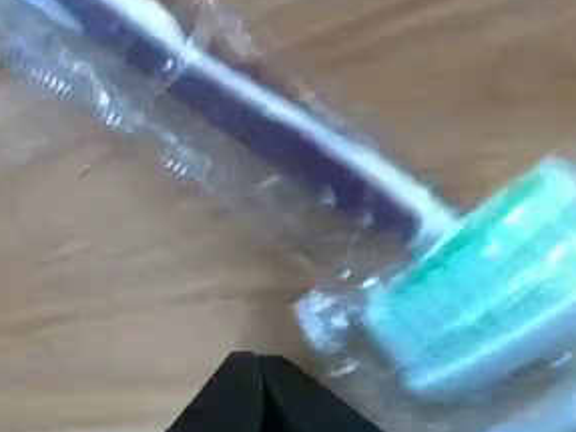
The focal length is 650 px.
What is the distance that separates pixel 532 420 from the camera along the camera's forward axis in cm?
10.5

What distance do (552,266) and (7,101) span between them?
0.263 feet

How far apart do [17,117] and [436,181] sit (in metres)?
0.061

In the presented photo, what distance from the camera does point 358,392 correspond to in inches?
4.15

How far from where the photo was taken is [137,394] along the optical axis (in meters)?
0.113

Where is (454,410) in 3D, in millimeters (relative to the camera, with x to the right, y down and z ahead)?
(26, 31, 106)

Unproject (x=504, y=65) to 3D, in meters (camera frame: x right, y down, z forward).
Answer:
(0.025, -0.018, 0.084)

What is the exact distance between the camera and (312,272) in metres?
0.098

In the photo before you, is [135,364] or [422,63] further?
[135,364]

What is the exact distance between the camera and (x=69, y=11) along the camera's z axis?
0.088 m

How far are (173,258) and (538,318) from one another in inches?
2.10

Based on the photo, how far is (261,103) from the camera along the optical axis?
89 mm

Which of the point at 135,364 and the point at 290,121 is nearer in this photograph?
the point at 290,121

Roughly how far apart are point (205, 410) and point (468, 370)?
43 millimetres

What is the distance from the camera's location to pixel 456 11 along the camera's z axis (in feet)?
0.269

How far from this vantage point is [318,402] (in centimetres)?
8.3

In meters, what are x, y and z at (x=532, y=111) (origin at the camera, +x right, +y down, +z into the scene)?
(0.029, -0.012, 0.085)

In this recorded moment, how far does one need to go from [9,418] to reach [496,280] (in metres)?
0.094

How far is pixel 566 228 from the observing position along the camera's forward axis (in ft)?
0.293
